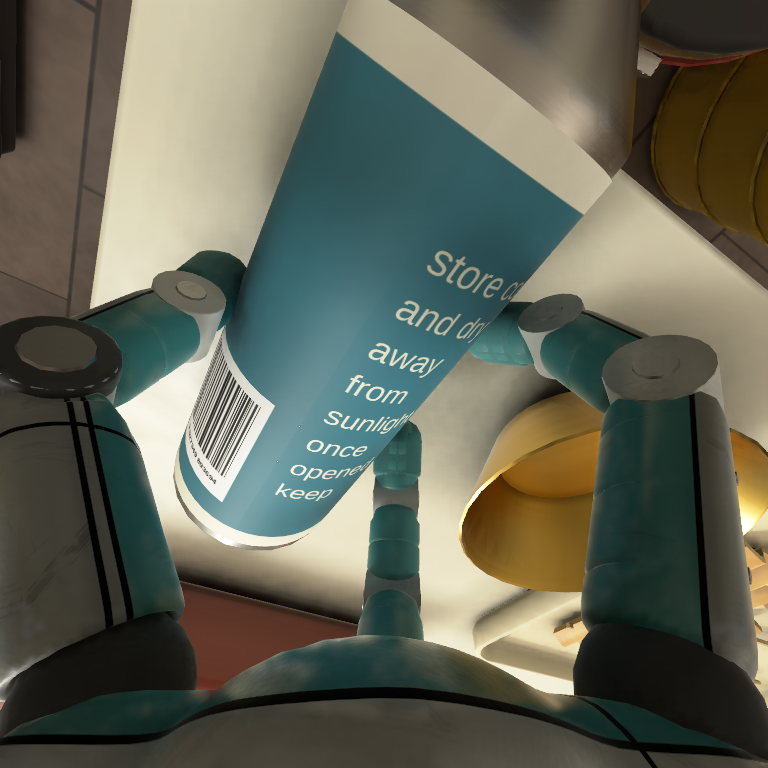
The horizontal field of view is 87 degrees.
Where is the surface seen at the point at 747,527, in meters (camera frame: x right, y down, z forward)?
(0.154, 0.061, 0.170)

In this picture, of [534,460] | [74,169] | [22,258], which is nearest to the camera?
[534,460]

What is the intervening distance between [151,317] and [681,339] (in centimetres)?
10.2

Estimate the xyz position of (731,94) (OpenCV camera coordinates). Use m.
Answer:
(0.495, -0.412, 0.572)

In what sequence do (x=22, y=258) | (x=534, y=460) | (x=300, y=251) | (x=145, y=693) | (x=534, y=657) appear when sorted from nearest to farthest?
(x=145, y=693), (x=300, y=251), (x=534, y=460), (x=534, y=657), (x=22, y=258)

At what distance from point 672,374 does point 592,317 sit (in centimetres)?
2.7

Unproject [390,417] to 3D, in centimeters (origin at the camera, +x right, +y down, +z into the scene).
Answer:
(0.2, 0.9, 11.2)

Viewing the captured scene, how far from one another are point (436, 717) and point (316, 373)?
7.8cm

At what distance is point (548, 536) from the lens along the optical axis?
21.7cm

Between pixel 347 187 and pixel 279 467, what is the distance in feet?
0.26

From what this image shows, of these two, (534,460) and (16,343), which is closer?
(16,343)

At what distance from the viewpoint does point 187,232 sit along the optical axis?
0.14m

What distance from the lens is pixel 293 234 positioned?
8.6 cm

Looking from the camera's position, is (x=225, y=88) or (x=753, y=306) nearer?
(x=225, y=88)

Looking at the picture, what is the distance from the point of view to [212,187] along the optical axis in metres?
0.13

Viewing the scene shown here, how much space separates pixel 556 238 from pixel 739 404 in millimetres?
169

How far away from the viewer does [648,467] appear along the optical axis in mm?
59

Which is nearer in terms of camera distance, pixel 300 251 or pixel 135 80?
pixel 300 251

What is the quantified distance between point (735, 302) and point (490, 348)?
0.11 metres

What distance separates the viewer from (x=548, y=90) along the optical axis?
6.2cm

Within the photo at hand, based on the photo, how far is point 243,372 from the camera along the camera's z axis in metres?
0.11

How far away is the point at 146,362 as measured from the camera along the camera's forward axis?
0.08m

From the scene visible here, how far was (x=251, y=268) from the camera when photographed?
0.334 ft
